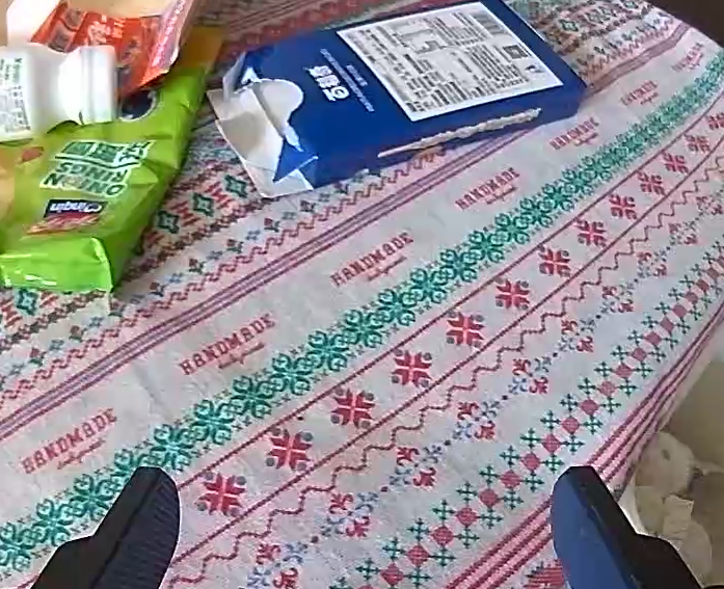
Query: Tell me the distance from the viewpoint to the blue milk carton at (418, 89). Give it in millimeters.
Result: about 292mm
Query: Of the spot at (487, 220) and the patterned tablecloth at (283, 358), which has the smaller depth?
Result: the patterned tablecloth at (283, 358)
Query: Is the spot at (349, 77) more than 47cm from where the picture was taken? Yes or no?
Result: no
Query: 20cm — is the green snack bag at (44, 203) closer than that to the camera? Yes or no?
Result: no
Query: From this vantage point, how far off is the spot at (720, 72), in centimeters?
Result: about 36.0cm
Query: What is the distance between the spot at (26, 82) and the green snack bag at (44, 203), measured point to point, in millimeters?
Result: about 59mm
